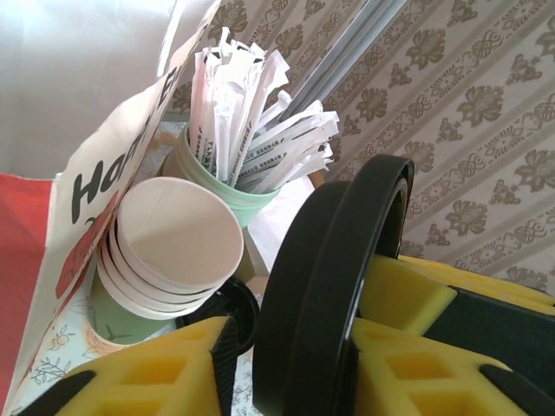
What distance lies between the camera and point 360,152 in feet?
2.342

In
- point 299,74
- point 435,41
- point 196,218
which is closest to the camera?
point 196,218

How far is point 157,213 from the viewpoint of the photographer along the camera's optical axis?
0.821ft

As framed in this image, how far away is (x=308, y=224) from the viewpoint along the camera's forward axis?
8.5cm

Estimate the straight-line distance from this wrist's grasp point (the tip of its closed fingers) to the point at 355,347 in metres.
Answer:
0.026

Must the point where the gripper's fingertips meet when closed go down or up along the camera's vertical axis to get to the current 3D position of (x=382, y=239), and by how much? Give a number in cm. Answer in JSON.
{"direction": "up", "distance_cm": 2.3}

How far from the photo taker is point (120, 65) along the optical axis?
0.865 ft

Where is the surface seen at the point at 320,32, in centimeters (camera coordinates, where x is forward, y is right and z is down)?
(61.5, 7.3, -32.3)

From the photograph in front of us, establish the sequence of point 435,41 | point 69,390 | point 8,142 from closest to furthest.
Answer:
point 69,390
point 8,142
point 435,41

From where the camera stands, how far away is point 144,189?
228 millimetres

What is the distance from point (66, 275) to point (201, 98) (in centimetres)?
15.9

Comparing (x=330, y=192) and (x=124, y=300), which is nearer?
(x=330, y=192)

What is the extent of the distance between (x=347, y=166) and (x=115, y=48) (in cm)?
55.9

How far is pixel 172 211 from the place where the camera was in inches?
10.06

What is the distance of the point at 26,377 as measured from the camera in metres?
0.250

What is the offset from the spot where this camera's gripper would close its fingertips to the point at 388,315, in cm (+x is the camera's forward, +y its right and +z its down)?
(1.7, 3.4, 0.1)

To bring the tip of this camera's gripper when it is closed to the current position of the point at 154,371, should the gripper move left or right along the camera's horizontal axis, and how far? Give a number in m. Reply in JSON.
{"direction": "left", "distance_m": 0.029}

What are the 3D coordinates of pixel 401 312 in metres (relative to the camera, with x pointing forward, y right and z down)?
(0.107, 0.038, 0.033)

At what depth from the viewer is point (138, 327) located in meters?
0.256

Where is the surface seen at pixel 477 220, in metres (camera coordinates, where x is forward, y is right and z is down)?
(0.591, 0.347, 0.021)

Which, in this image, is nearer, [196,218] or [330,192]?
[330,192]

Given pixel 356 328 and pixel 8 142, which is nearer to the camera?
pixel 356 328

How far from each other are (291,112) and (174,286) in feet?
2.099

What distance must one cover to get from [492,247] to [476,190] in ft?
0.339

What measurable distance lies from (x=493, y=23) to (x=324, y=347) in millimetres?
654

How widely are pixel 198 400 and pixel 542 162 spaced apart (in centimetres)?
63.4

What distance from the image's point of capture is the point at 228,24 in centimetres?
48.7
